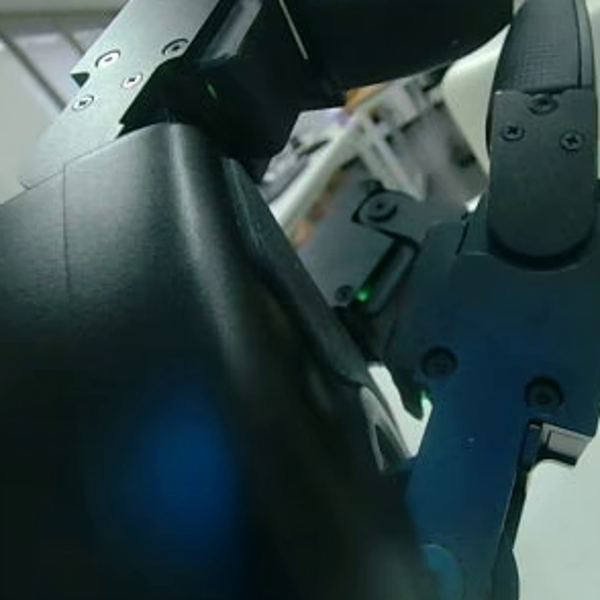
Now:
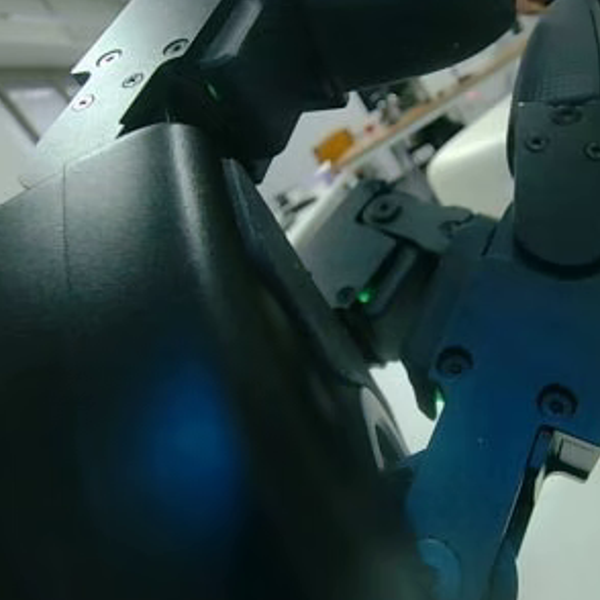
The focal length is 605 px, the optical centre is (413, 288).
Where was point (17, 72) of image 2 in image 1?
[23, 17]
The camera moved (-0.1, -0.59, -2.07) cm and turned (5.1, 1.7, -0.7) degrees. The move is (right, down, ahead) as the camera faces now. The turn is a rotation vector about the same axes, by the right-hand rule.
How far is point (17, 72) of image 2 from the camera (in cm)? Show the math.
Same point in image 1: (23, 17)
Lens distortion: small
With the camera's turn undone = (23, 17) rotated by (-5.1, -1.7, 0.7) degrees = (15, 70)
Disparity in x = 15 − 17 = -2 px, too small to triangulate
Depth by eye ≈ 333.1 cm
